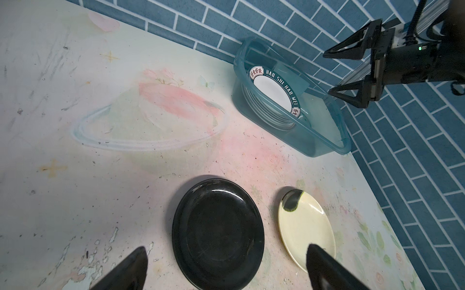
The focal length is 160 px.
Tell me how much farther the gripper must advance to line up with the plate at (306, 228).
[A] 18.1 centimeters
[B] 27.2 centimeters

[A] 18.1 centimeters

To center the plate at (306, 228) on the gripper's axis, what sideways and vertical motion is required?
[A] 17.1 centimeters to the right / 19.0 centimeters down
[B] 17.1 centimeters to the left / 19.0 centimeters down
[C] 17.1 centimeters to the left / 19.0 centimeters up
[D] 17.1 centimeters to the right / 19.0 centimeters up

[A] 17.1 centimeters to the right / 19.0 centimeters down

